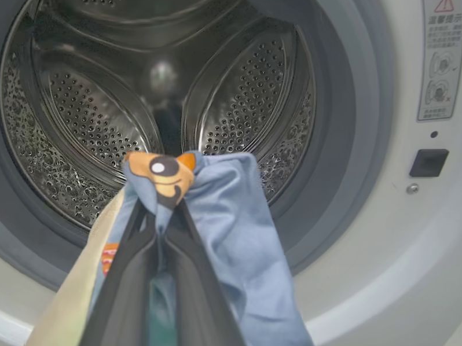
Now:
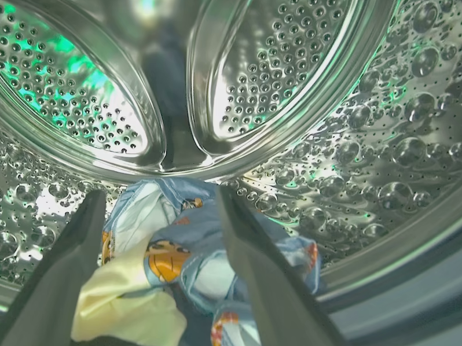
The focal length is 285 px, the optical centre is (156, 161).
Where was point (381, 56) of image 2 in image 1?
[299, 118]
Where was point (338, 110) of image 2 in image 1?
[278, 149]
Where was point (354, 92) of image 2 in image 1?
[286, 140]
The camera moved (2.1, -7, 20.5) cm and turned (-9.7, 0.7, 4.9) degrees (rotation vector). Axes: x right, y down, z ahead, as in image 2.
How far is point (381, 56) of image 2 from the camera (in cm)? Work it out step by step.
Match in image 1: (299, 118)
Lens distortion: too large to triangulate
Depth by eye: about 24.2 cm
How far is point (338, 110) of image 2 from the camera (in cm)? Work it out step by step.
Match in image 1: (278, 149)
Lens distortion: small
With the camera's turn undone = (278, 149) rotated by (9.7, -0.7, -4.9) degrees = (273, 90)
Parallax in x = 273 - 338 = -65 px
Pixels from centre = 273 - 156 = 117 px
Depth = (focal length * move right - pixels from centre * move ahead) / parallax = (285 * 2.1 - 117 * 20.5) / (-65) = (598.5 - 2398.5) / (-65) = -1800 / (-65) = 27.7 cm
